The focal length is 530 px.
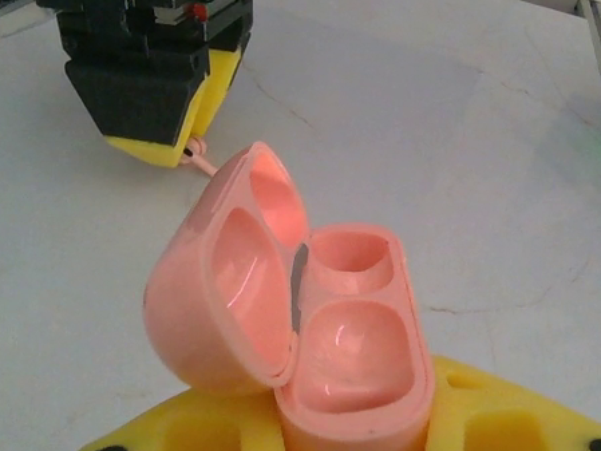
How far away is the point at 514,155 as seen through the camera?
13.99 inches

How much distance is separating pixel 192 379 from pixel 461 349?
0.672ft

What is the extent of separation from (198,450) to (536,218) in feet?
0.954

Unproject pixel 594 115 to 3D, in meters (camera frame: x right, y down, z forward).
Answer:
(0.241, -0.089, 0.404)

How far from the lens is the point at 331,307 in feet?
0.269

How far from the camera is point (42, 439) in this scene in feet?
0.679

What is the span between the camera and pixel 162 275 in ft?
0.219

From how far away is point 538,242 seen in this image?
30.1 centimetres

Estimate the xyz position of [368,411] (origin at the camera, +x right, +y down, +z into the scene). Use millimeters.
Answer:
(9, 23, 66)

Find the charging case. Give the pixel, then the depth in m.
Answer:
(347, 340), 0.080 m

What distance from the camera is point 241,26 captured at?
276mm

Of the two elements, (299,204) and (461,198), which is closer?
(299,204)

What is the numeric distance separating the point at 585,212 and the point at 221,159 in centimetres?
23.3

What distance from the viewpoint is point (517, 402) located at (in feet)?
0.230

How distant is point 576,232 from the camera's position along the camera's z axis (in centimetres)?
31.1

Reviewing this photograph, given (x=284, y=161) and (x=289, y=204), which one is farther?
(x=284, y=161)

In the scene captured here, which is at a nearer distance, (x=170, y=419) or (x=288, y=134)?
(x=170, y=419)

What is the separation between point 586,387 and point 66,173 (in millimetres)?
289
